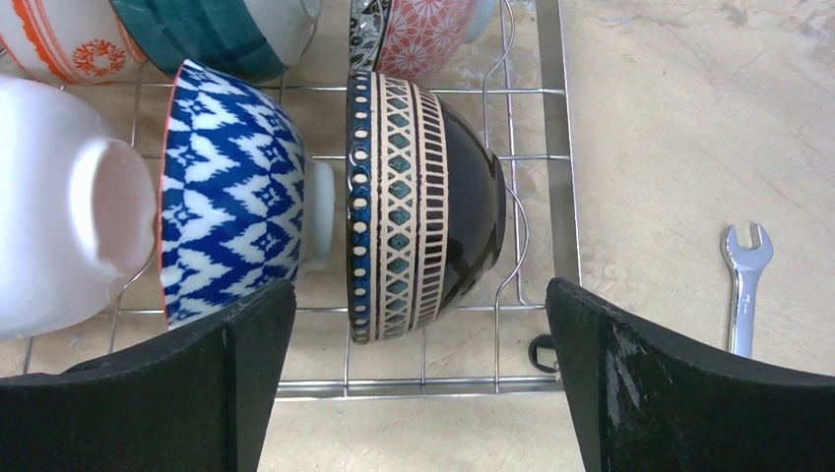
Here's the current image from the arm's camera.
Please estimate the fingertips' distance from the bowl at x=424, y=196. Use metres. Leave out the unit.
0.033

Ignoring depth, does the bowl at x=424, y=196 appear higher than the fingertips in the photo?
yes

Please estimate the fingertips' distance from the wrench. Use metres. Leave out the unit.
0.254

